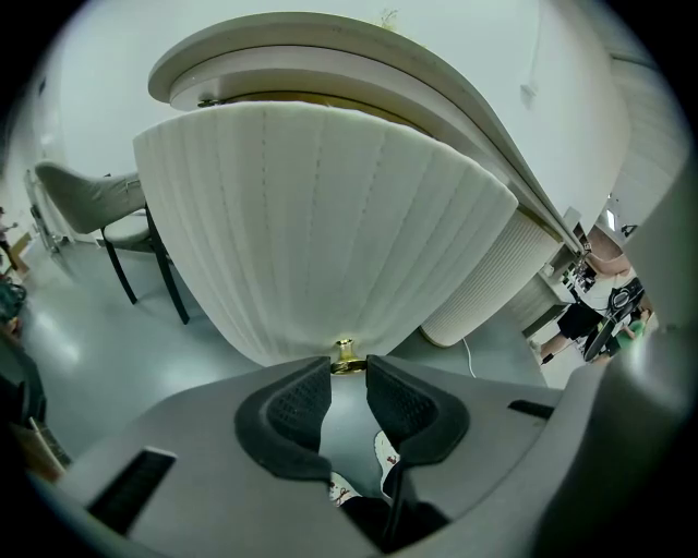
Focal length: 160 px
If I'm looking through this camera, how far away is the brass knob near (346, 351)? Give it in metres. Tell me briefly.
The distance from the camera to the brass knob near (346, 351) is 0.102 metres.
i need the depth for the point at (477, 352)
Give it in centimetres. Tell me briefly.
The estimated depth of the point at (477, 352) from the camera is 83.5 centimetres.
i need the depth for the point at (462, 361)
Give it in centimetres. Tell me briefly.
The estimated depth of the point at (462, 361) from the camera is 77.2 centimetres.
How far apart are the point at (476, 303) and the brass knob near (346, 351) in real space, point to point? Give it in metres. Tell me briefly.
Straight-line distance, the point at (476, 303) to the brass knob near (346, 351): 0.736 metres.
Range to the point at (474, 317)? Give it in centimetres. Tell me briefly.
The distance between the lens and the point at (474, 317) is 62.8 centimetres.
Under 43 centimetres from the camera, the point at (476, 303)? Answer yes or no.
no
